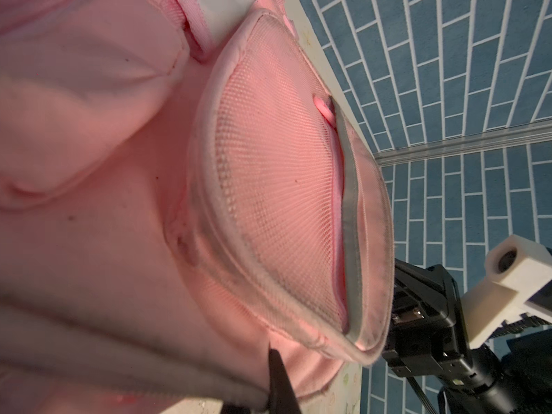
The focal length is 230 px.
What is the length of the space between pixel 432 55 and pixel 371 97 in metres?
0.13

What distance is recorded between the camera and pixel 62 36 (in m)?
0.08

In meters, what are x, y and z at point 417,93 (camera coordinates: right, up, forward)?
(0.321, 0.241, 0.581)

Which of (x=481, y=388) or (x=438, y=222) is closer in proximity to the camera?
(x=481, y=388)

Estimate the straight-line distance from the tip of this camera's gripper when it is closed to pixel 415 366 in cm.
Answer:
18.1

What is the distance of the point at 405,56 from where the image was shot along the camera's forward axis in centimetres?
50.3

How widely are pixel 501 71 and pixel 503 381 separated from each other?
0.55 m

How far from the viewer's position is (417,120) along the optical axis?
0.66 m

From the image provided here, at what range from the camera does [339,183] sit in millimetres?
175

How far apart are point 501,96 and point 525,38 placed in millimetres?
137

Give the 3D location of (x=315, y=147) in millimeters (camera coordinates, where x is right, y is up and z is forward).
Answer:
(25, 36, 157)

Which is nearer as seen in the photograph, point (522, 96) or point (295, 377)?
point (295, 377)

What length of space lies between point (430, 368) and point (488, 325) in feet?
0.18

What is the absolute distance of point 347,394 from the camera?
20.34 inches

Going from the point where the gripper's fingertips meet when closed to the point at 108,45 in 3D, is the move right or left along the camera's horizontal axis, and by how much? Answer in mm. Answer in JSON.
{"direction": "left", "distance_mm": 58}

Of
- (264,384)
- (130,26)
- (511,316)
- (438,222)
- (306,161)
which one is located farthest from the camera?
(438,222)

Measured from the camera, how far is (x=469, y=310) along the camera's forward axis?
209 millimetres

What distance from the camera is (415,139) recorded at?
735mm

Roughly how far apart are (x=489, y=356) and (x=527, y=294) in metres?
0.08

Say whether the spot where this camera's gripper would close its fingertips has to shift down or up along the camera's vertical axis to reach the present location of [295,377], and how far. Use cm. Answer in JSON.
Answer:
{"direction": "down", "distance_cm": 2.3}

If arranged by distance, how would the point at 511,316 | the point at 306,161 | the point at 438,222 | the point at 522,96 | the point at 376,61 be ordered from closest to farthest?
the point at 306,161 < the point at 511,316 < the point at 376,61 < the point at 522,96 < the point at 438,222

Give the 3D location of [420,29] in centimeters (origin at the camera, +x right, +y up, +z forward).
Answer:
(25.1, 29.1, 45.6)

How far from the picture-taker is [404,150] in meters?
0.78

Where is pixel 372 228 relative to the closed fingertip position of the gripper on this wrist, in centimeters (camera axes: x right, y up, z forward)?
(8.8, 4.0, 10.9)

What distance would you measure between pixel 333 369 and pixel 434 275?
0.497 feet

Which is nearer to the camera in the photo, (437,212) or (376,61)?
(376,61)

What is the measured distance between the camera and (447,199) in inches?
27.51
